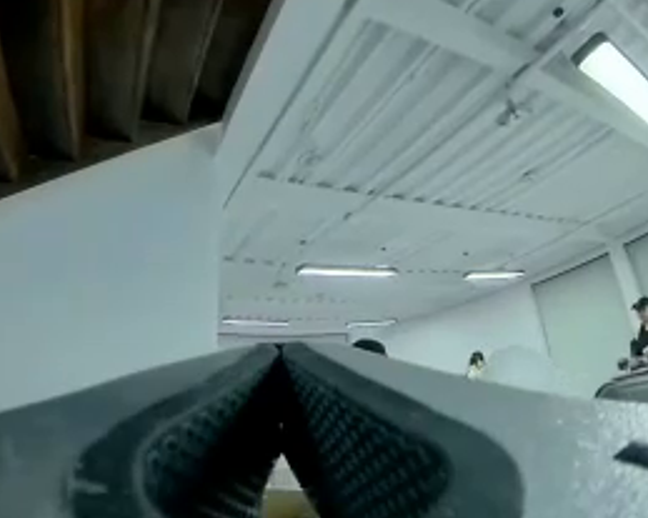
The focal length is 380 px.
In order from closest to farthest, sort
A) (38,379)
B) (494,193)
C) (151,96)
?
(38,379) → (151,96) → (494,193)

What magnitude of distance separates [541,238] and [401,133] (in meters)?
3.632

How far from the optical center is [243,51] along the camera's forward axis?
1488mm

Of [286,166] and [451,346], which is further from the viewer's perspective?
[451,346]

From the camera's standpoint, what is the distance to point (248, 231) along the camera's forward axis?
366.3cm

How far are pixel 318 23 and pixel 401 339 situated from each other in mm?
7748

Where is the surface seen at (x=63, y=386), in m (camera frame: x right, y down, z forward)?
(-0.969, 0.545, 1.277)

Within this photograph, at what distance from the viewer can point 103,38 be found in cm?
98.2

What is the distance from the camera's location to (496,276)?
222.71 inches

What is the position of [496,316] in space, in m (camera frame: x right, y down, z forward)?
(3.223, 1.158, 7.102)

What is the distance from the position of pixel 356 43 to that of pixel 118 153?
1.267m

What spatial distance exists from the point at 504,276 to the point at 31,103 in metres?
6.037

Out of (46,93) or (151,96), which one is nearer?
(46,93)

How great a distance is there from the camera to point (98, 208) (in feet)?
4.871

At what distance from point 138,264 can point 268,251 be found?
2.728 metres

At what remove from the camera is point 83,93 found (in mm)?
1176

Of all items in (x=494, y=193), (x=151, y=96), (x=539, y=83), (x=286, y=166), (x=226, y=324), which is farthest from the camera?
(x=226, y=324)

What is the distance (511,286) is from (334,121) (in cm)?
604.5

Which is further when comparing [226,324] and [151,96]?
[226,324]

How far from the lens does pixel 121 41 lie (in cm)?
101.1

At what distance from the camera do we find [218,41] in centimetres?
140.3

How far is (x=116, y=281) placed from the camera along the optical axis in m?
1.475

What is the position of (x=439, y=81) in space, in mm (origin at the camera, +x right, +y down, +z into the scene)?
(682, -975, 1960)
